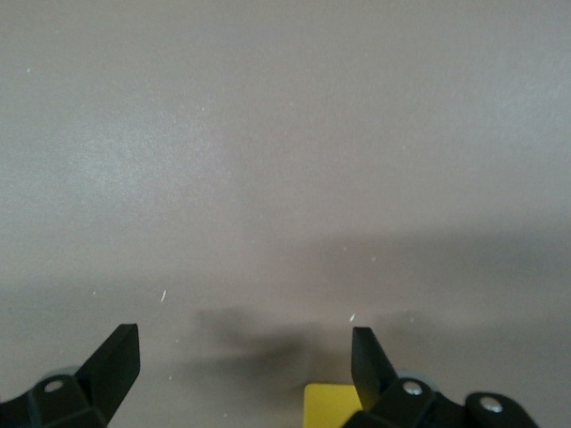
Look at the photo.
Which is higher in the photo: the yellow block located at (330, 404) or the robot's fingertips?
the robot's fingertips
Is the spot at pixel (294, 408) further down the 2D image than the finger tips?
yes
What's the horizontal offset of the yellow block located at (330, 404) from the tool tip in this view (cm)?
3.7 centimetres right
